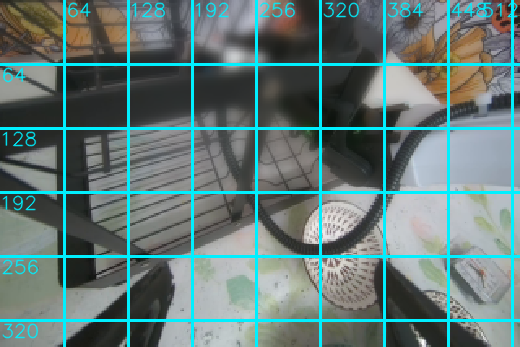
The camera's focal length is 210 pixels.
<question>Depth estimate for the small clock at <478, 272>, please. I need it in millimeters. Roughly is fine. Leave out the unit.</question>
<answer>308</answer>
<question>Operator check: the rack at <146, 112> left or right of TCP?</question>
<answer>left</answer>
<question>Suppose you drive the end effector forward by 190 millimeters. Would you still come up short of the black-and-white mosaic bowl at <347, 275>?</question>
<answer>no</answer>
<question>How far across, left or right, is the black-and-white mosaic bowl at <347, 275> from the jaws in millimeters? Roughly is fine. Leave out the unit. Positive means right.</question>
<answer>101</answer>
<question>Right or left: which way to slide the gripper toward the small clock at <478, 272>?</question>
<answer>right</answer>
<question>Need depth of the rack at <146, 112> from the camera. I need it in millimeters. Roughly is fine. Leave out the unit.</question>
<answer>74</answer>
